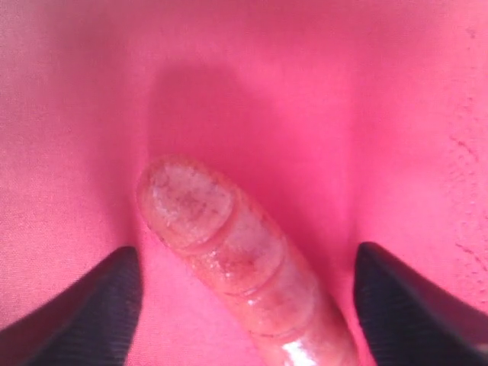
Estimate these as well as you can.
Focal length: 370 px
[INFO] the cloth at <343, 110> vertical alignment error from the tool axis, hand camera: up by 4.7 centimetres
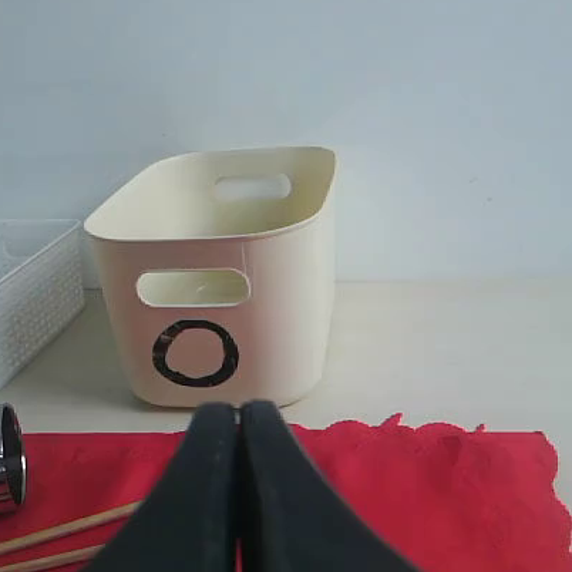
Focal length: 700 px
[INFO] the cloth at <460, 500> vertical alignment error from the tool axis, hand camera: down by 19.2 centimetres
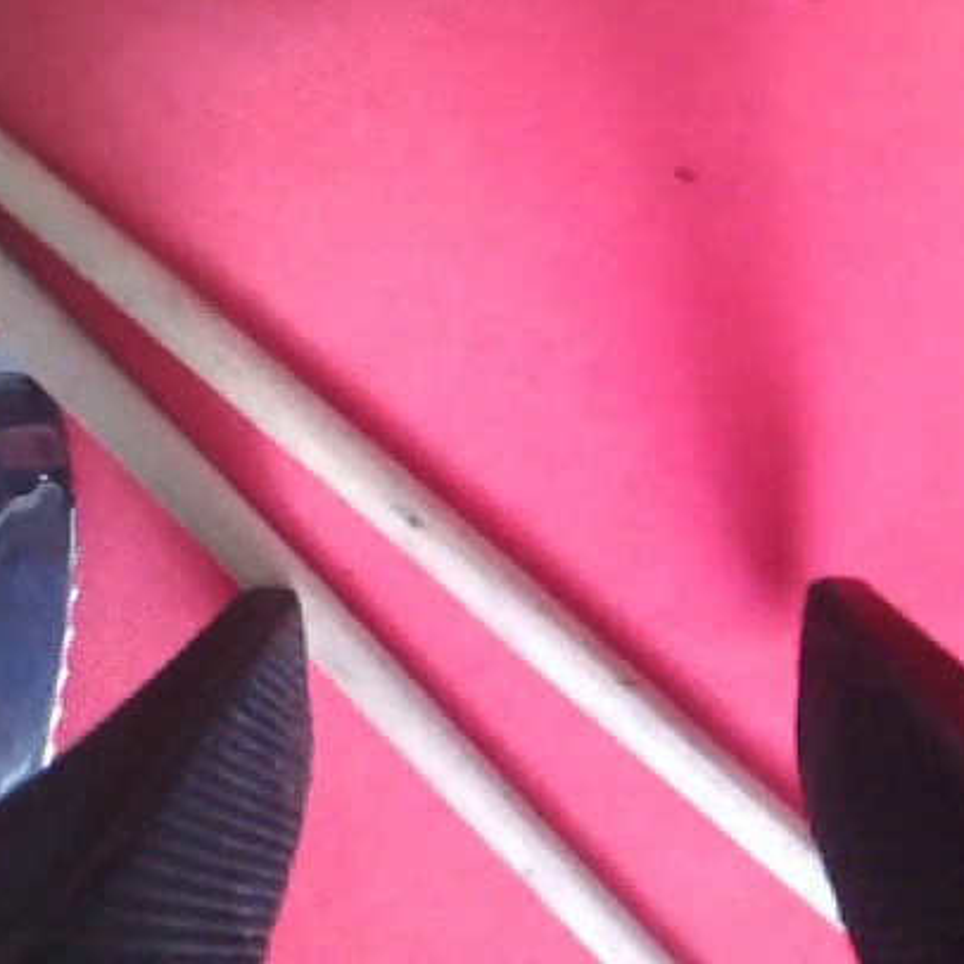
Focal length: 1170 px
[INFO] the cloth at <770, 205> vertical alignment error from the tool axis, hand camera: up by 4.7 centimetres
